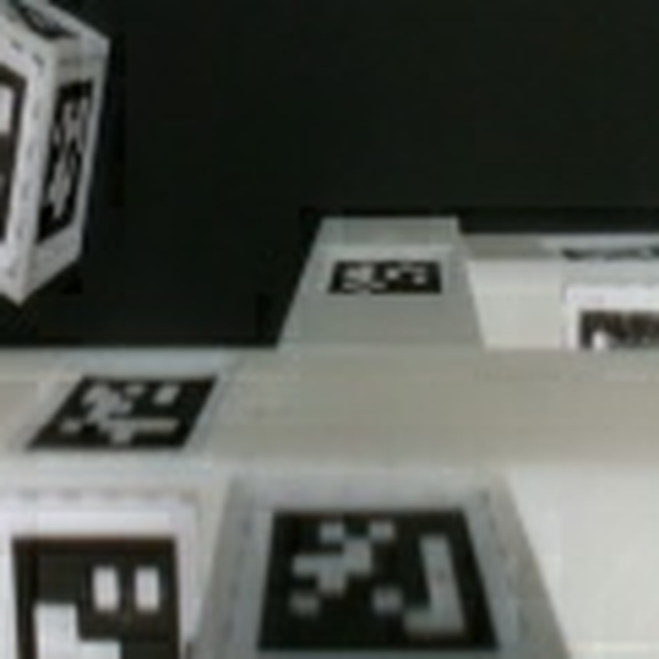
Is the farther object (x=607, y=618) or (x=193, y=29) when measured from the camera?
(x=193, y=29)

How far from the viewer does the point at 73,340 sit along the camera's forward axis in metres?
0.207

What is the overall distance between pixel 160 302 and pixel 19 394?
0.099 m

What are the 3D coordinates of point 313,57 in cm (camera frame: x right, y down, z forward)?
(-0.4, -3.4, 19.2)

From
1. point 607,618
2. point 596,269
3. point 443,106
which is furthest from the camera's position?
point 443,106

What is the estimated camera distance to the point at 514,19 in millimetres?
186

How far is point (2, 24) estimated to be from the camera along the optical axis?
16.7cm

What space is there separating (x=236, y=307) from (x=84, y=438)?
107 millimetres

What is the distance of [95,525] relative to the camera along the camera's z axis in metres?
0.091

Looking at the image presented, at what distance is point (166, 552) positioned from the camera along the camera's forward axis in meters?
0.090

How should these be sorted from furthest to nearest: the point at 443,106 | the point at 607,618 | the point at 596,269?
1. the point at 443,106
2. the point at 596,269
3. the point at 607,618

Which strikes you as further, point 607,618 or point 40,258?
point 40,258

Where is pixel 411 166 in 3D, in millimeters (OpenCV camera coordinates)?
(18, -21, 192)

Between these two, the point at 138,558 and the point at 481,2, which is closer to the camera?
the point at 138,558

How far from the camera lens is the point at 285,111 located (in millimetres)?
194

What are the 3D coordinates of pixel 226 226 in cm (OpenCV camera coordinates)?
(-2.4, -1.4, 19.9)

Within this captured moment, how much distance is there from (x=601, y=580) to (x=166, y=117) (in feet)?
0.435

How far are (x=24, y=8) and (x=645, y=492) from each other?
0.478 feet

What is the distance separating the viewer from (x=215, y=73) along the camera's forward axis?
0.639 feet

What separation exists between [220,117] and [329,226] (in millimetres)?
30

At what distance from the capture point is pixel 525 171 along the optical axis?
19.0 cm

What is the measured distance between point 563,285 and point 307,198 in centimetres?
5.9

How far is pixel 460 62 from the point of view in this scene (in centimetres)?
18.9
